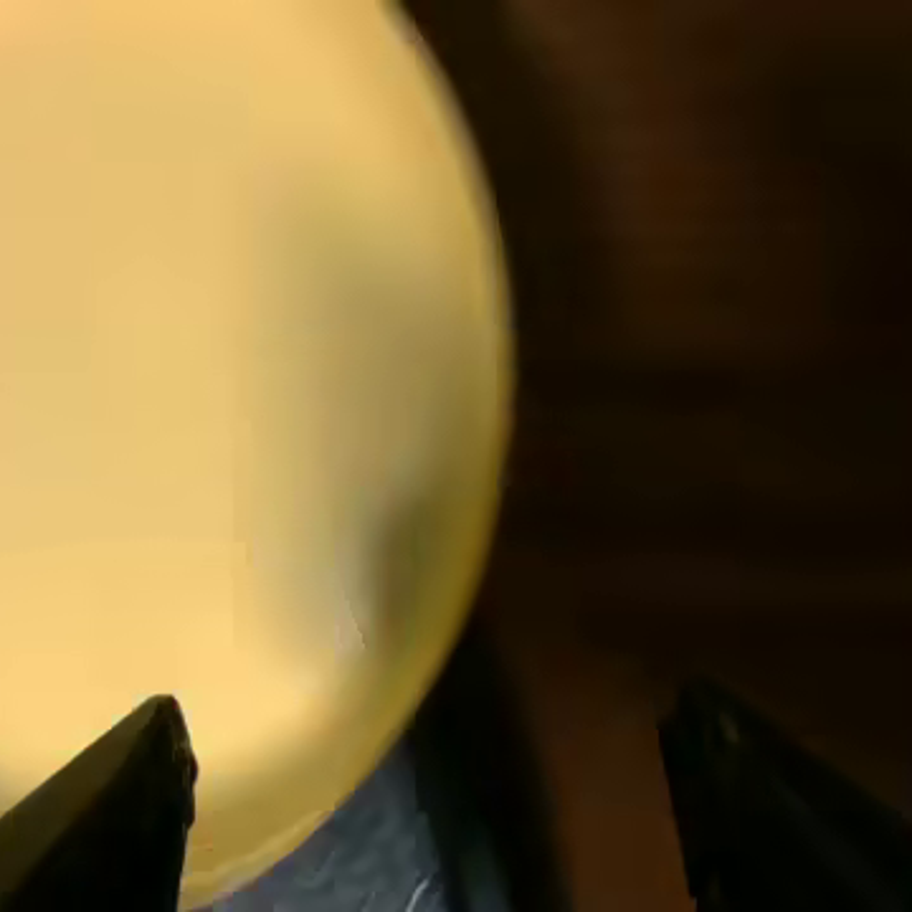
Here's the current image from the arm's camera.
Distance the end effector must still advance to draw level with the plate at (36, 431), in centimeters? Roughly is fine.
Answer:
9
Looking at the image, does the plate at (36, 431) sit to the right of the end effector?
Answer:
No.
